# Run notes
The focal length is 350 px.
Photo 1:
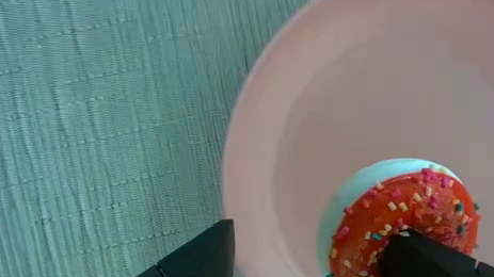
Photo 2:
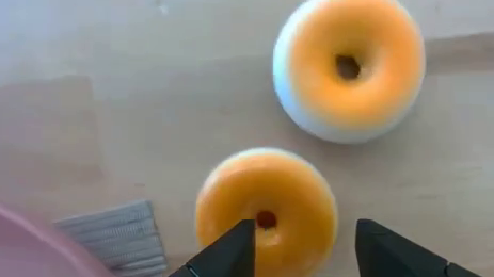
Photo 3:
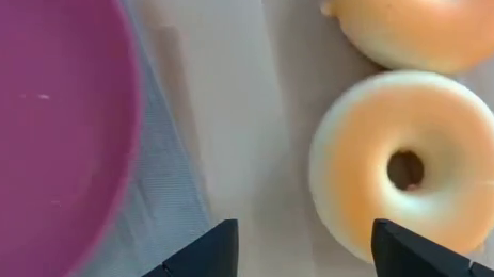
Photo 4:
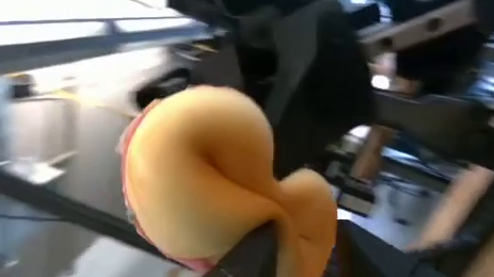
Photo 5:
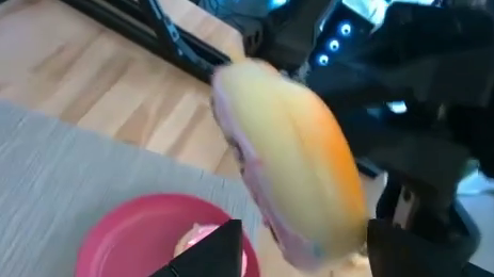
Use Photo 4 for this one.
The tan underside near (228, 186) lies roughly 3 centimeters from the fingertips.
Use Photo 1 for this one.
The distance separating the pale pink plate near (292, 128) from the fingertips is 7 centimeters.
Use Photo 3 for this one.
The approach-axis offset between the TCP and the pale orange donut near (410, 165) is 5 centimeters.
